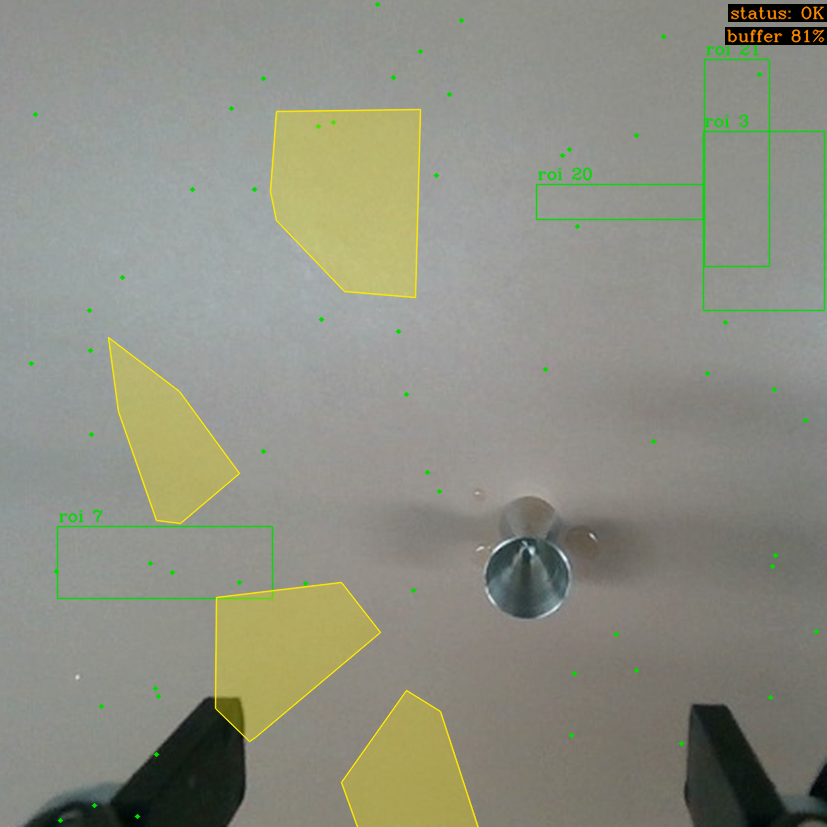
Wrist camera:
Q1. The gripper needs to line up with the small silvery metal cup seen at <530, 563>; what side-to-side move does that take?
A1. Just about 20 mm right.

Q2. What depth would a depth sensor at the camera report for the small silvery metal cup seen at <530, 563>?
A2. 431 mm.

